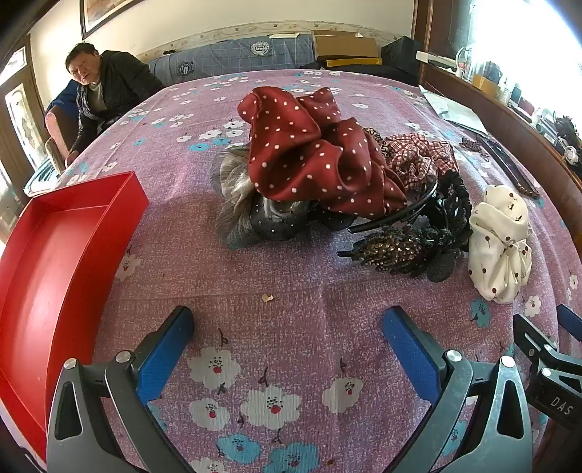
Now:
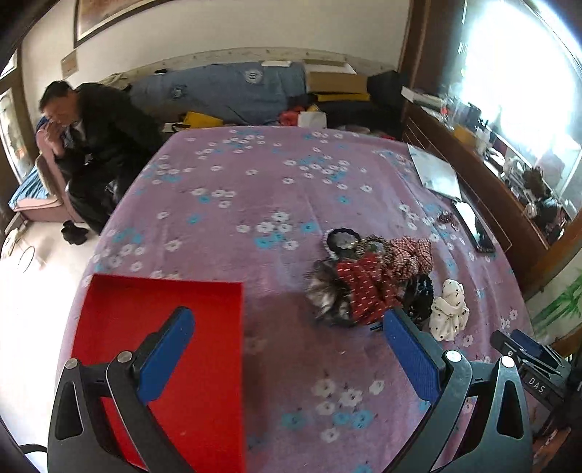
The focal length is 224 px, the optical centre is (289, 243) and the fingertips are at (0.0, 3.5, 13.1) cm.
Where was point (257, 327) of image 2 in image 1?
[143, 241]
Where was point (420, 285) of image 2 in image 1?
[443, 194]
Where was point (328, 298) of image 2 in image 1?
[242, 180]
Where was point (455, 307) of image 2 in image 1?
[515, 222]
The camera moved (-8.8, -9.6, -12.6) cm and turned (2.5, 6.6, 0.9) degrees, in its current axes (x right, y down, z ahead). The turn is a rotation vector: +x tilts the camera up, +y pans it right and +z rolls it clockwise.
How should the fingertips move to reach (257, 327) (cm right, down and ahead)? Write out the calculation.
In image 1: (143, 241)
Lens distortion: too large to triangulate
Depth by eye ≈ 25.5 cm
Right of the camera ≈ -3.9 cm
Down from the camera ≈ 10.1 cm
From the fingertips = (right, down, depth) - fingertips = (-3.9, 10.1, 25.5) - (0.0, 3.5, 13.1) = (-3.9, 6.6, 12.4) cm
Between the fingers? no
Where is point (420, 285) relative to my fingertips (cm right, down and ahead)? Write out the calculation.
In image 1: (443, 194)
Lens distortion: too large to triangulate
Depth by eye ≈ 27.1 cm
Right of the camera ≈ 18.3 cm
Down from the camera ≈ 5.9 cm
From the fingertips = (right, down, depth) - fingertips = (18.3, 5.9, 27.1) - (0.0, 3.5, 13.1) = (18.3, 2.4, 14.0) cm
Between the fingers? no
